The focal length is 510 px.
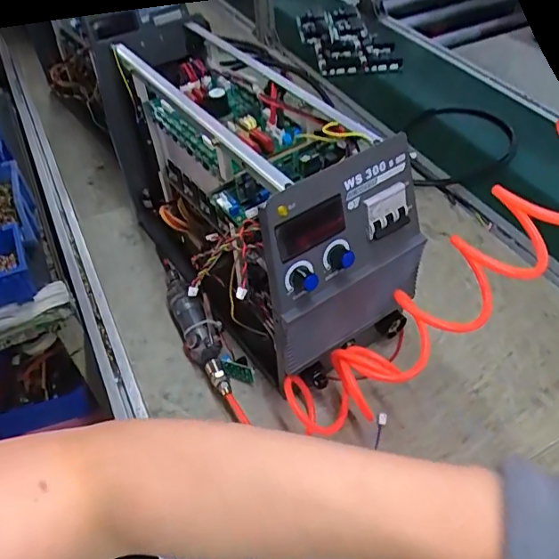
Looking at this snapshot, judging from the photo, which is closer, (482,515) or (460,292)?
(482,515)

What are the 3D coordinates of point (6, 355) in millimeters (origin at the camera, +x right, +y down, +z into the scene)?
(-555, 155, 1032)

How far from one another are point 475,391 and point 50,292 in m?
0.627

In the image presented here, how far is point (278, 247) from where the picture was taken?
48.0 centimetres

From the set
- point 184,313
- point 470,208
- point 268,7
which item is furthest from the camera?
point 268,7

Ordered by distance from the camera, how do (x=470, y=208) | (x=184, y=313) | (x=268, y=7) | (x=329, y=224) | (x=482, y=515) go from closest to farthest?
(x=482, y=515), (x=329, y=224), (x=184, y=313), (x=470, y=208), (x=268, y=7)

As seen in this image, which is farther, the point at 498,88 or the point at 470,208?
the point at 498,88

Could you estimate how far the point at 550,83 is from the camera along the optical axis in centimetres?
112.0

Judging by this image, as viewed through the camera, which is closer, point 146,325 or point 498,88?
point 146,325

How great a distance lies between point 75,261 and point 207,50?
404 mm

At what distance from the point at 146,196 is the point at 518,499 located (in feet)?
2.445

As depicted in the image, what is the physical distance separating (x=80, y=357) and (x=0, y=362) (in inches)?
12.92

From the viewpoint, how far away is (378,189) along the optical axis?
0.526 m

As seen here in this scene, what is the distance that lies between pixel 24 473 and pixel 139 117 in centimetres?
59.4

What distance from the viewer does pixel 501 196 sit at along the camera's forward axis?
17.32 inches

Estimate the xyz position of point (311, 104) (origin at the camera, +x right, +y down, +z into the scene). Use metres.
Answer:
(0.037, -0.201, 0.583)

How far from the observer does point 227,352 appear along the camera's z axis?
0.677 meters

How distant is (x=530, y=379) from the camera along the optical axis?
0.661 meters

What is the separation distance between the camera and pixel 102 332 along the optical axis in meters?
0.767

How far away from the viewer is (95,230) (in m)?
0.905

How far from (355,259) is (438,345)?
0.231m

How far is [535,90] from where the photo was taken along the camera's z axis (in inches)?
44.31

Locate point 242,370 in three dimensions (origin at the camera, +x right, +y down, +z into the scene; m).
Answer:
(-0.048, 0.118, 0.657)
